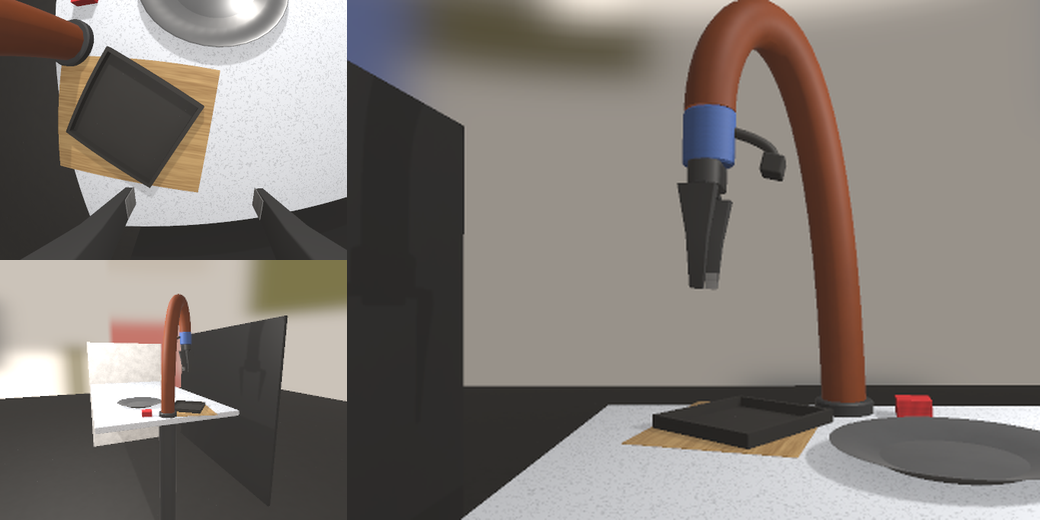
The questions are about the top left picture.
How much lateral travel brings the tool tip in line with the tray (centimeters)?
10.9 left

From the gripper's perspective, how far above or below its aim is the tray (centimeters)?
4.5 up

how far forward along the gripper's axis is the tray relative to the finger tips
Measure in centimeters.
19.2

